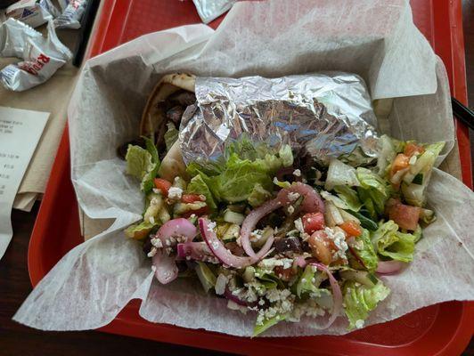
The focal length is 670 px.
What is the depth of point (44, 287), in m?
0.443
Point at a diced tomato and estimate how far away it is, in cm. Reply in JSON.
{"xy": [404, 215], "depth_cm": 47.7}
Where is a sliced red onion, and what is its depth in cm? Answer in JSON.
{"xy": [224, 251], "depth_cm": 46.0}
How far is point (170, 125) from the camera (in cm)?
51.6
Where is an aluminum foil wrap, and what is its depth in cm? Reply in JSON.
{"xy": [282, 117], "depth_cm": 47.6}
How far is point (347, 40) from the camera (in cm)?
50.2
